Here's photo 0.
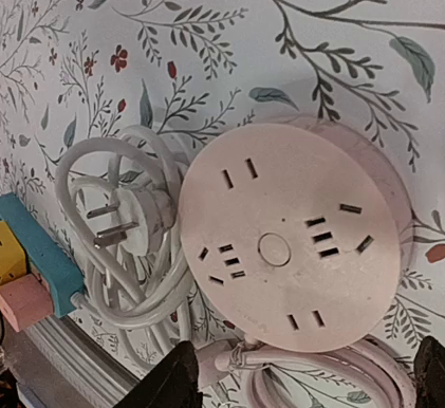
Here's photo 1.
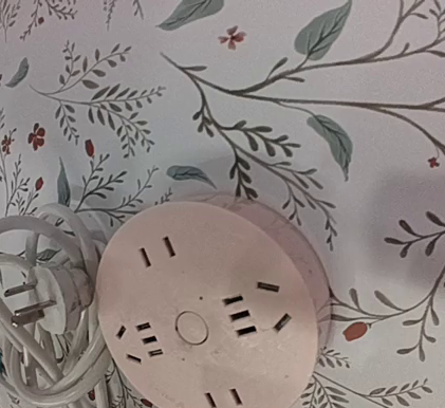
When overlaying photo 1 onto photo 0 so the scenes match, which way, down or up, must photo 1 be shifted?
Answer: Up.
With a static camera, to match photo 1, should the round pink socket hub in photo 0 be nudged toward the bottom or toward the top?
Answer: Toward the bottom.
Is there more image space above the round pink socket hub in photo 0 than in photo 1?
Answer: No.
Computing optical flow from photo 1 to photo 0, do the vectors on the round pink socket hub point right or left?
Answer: Right.
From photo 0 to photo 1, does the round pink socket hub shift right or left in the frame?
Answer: Left.
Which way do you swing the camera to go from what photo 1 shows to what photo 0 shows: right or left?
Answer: Left.
